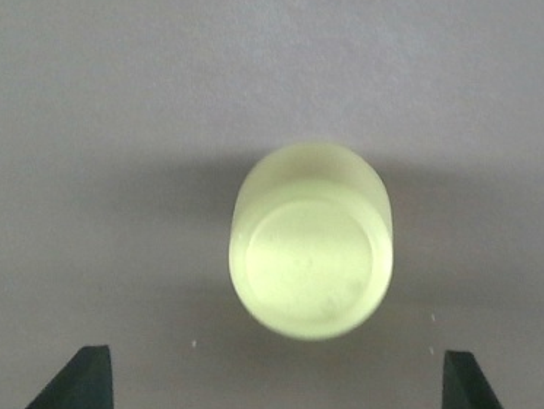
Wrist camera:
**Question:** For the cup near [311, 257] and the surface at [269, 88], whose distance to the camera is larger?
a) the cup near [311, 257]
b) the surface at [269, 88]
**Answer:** b)

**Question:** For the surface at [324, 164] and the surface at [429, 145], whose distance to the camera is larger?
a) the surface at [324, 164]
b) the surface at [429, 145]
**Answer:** b)

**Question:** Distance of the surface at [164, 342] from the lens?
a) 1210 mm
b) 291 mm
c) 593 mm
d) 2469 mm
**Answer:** b)

